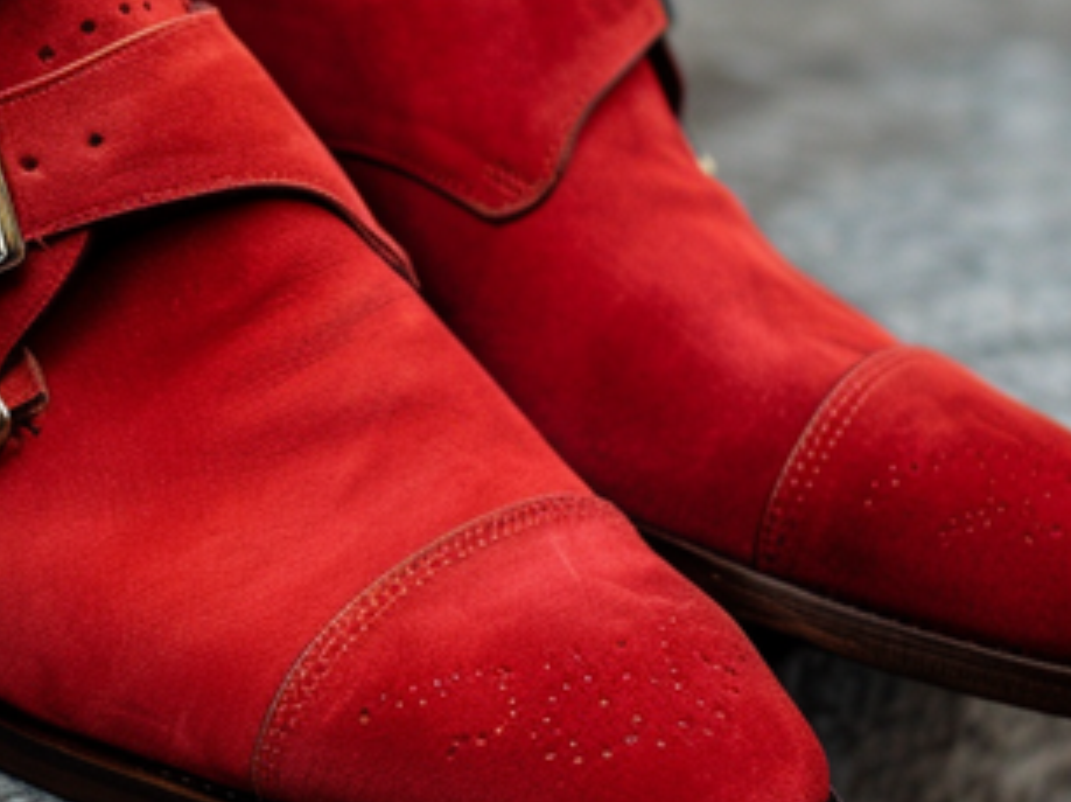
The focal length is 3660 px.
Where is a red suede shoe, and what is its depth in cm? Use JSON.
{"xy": [222, 481], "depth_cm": 63.2}
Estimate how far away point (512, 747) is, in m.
0.596
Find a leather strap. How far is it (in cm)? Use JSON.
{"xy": [57, 173], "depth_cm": 62.8}
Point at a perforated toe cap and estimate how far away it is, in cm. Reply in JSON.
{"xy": [547, 709], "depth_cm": 59.9}
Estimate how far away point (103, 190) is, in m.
0.629
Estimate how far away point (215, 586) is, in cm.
62.1
